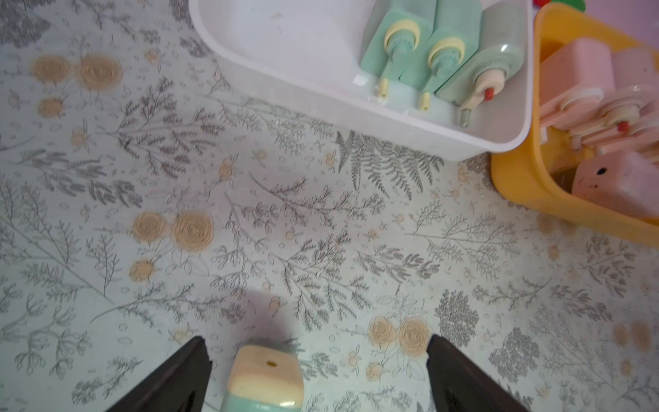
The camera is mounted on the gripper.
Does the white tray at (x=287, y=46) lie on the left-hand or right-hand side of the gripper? left
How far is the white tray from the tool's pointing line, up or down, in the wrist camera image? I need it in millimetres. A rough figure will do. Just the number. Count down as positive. -132
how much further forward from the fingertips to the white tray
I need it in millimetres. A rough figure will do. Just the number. 279
